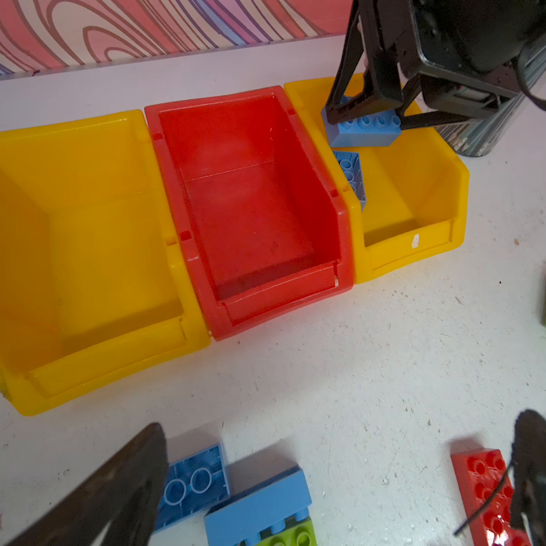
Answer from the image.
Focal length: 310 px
**Shove the loose blue brick at (196, 485) away from the red brick at (482, 487): does it go right or left in this picture?**
left

**Splitting the picture with one vertical line so the red brick at (482, 487) and the loose blue brick at (196, 485) land on different sides, which side gets the loose blue brick at (196, 485): left or right?**
left

